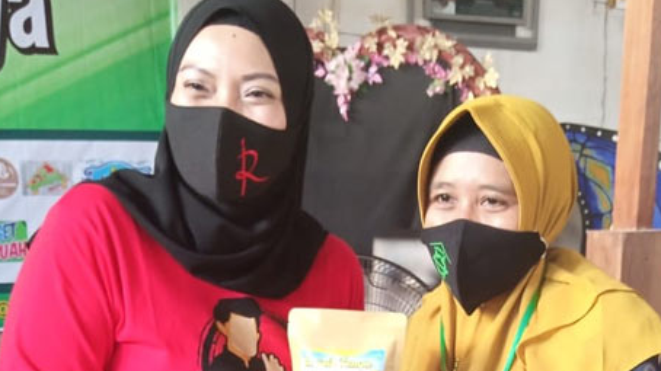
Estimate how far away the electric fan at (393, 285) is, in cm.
289.1
